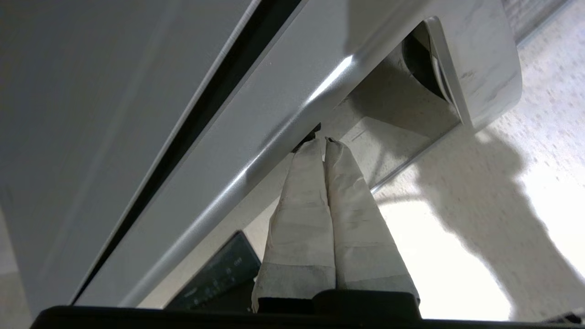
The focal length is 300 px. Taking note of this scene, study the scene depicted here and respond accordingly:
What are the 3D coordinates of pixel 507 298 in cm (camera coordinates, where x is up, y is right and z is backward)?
(-14.1, 22.4, -30.6)

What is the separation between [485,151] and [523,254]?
11.2 cm

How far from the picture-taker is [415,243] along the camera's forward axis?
0.347 metres

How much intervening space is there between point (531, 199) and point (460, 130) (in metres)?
0.095

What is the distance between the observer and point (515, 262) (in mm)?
299

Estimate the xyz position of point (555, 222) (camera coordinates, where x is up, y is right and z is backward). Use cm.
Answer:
(-5.6, 25.1, -27.9)

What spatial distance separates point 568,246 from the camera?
0.275 m

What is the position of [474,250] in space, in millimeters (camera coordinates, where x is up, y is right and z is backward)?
(-94, 196, -318)

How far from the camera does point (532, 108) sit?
27.8 centimetres

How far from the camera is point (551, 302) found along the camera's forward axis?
288 mm

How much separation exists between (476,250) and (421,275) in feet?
0.222

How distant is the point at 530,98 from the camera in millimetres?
277

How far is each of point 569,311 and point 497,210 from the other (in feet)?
0.364

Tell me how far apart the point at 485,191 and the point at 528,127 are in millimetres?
74

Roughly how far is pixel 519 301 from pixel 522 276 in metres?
0.027

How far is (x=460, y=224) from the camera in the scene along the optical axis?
322 mm

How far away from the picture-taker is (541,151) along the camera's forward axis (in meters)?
0.279

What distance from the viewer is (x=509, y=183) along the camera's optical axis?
0.967 ft
